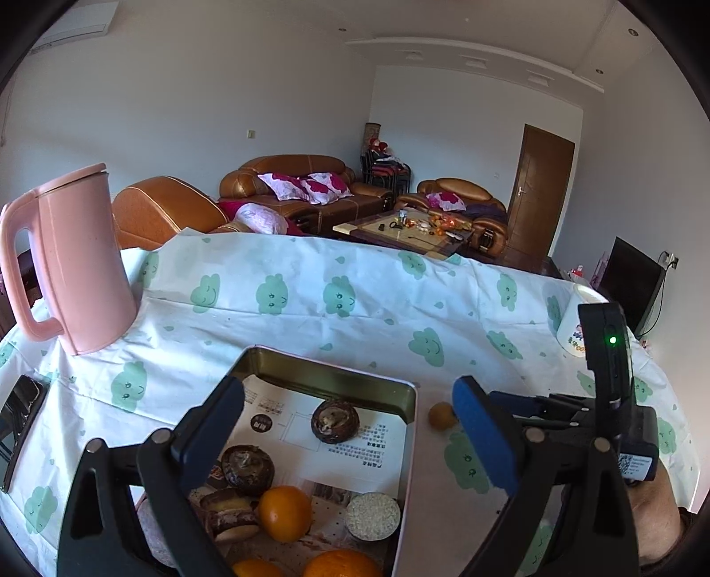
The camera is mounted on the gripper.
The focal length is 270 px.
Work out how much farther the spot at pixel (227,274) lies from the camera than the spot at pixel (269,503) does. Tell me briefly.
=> The gap is 228 mm.
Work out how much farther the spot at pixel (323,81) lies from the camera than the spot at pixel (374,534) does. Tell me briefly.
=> The gap is 2643 mm.
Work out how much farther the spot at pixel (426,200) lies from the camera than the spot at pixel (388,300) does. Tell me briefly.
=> The gap is 2949 mm.
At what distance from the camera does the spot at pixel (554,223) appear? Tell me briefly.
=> Its depth is about 3282 mm.
